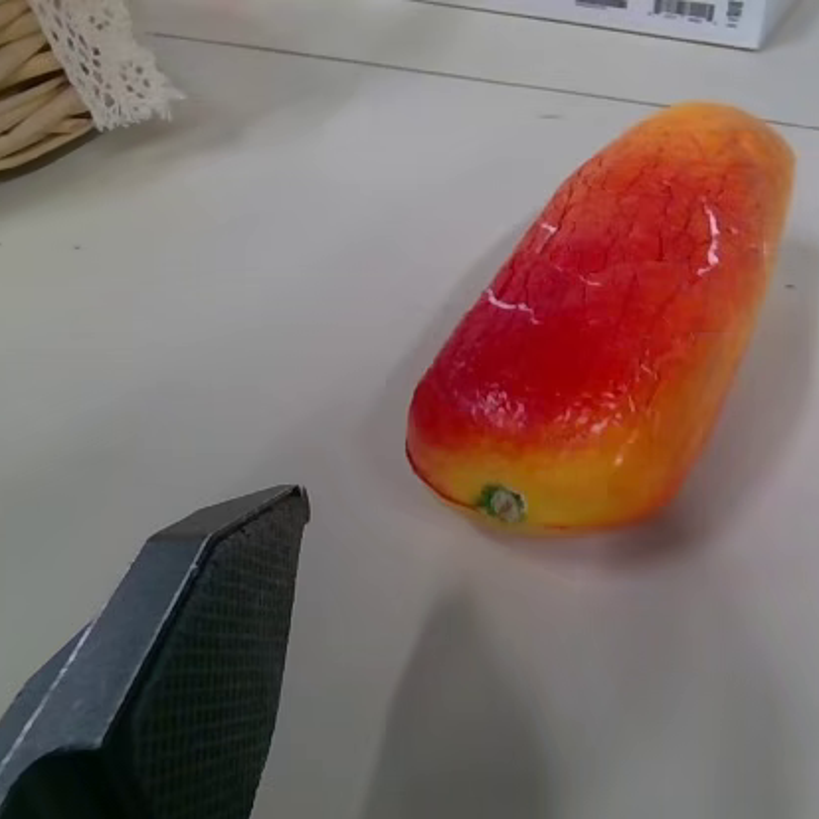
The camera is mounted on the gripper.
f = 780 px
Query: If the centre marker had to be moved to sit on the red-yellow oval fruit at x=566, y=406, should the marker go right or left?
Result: Right.
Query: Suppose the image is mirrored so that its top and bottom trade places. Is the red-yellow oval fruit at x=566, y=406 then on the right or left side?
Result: Right.
